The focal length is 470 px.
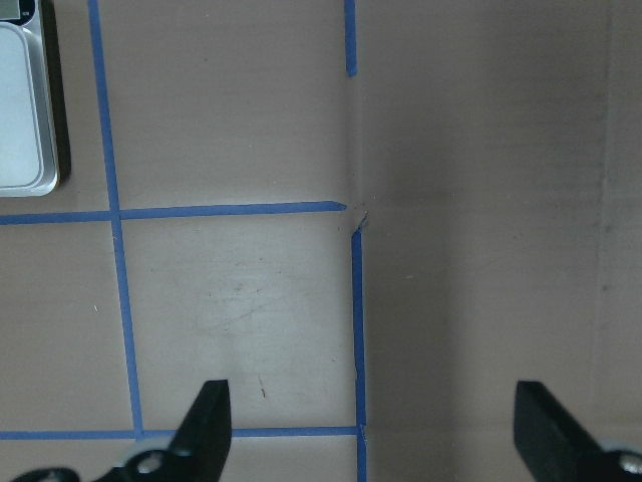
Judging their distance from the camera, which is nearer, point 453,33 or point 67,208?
point 453,33

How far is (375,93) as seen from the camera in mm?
437

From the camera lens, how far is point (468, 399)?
0.48m

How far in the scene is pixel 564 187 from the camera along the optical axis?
1.462ft

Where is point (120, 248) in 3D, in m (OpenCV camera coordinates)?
(-0.203, 0.006, 0.466)

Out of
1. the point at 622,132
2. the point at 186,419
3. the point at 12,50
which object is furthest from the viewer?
the point at 622,132

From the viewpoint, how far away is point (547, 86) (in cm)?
43.3

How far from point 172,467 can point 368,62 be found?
0.40m

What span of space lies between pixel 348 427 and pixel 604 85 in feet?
1.37

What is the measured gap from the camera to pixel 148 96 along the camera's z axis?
0.44m

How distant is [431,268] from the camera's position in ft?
1.51

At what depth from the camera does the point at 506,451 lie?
487mm

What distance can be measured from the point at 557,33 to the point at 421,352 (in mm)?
328

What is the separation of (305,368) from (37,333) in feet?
0.92

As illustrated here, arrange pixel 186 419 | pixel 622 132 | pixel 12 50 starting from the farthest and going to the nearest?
pixel 622 132
pixel 12 50
pixel 186 419

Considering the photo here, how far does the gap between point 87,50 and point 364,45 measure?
26.1 cm

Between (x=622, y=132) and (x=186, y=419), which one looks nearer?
(x=186, y=419)

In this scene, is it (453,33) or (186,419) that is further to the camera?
(453,33)

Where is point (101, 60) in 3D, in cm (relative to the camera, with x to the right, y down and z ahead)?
(-21.0, -17.2, 43.9)

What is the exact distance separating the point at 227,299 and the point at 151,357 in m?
0.10

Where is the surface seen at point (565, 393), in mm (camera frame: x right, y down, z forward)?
(247, 154, 475)

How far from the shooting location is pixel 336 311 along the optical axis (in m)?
0.47

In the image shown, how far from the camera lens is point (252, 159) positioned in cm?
44.9
